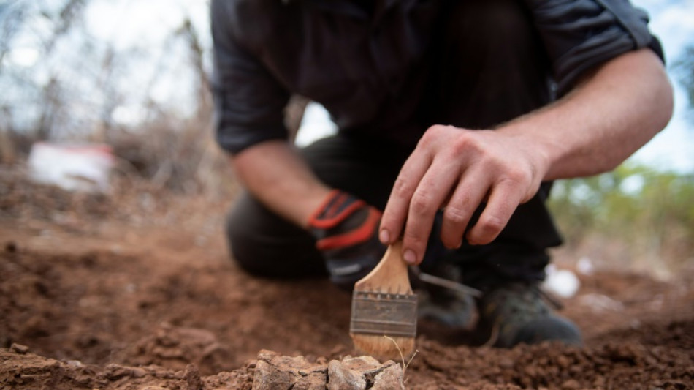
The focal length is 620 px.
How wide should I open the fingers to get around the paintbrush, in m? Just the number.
0.058
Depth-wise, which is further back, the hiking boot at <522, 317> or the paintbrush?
hiking boot
